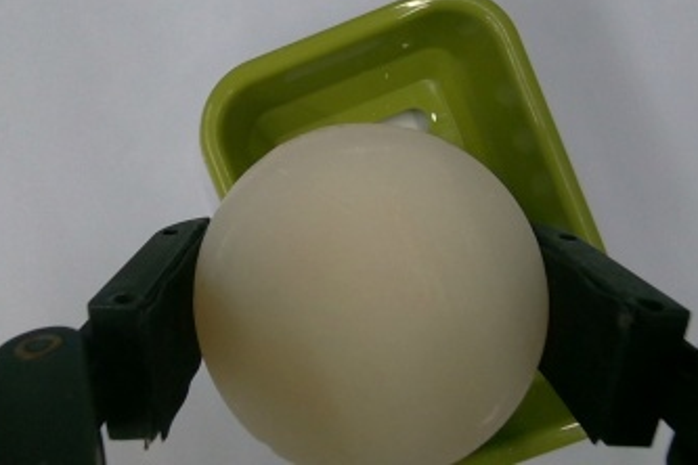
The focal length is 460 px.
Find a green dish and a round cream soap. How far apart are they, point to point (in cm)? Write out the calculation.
Green dish: pixel (426, 59), depth ~ 14.5 cm
Round cream soap: pixel (369, 302), depth ~ 7.0 cm
Offset in the image plane ~ 6.8 cm
Depth offset = 14.5 - 7.0 = 7.5 cm
Straight-line distance = sqrt(offset in the image plane**2 + depth offset**2) = sqrt(6.8**2 + 7.5**2) = 10.1 cm
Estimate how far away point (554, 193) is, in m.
0.126
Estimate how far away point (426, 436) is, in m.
0.072
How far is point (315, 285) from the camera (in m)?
0.071
